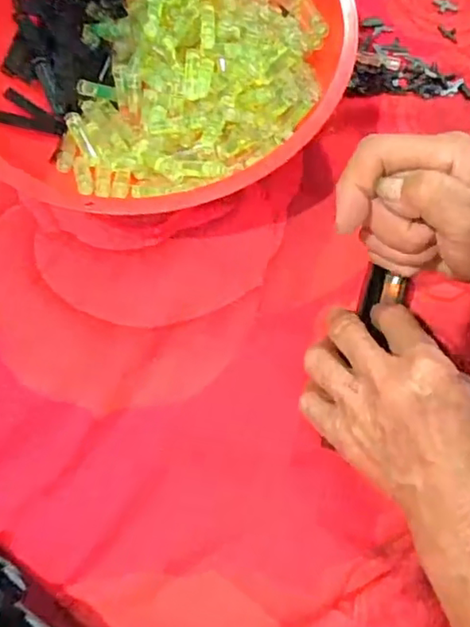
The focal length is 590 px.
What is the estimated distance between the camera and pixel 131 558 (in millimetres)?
327

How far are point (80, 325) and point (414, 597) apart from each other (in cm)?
23.2

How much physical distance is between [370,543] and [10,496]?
7.46 inches

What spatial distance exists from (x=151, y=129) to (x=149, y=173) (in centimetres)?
3.0

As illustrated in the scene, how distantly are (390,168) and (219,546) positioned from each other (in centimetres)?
20.8

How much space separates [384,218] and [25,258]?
22.7 cm

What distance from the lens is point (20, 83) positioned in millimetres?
406

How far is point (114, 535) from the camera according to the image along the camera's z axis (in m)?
0.331

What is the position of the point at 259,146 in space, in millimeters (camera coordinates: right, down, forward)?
(16, -107, 368)

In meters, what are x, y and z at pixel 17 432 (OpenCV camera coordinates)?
(-0.117, 0.063, 0.351)

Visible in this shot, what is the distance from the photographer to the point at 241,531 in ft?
1.058

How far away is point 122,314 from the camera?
36.7 cm

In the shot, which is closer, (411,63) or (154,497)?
(154,497)

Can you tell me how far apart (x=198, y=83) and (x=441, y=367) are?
0.819ft

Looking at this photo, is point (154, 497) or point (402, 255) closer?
point (402, 255)

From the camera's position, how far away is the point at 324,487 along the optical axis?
0.325m

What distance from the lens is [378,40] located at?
0.422m

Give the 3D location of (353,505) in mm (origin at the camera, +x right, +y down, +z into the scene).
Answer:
(63, 99, 322)

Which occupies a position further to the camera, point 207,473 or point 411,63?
point 411,63

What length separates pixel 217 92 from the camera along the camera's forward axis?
38.7 centimetres

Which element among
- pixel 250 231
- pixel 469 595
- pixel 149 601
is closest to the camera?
pixel 469 595

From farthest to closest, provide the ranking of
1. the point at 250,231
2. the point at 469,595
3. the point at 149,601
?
the point at 250,231 → the point at 149,601 → the point at 469,595

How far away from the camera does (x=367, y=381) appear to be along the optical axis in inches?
11.24
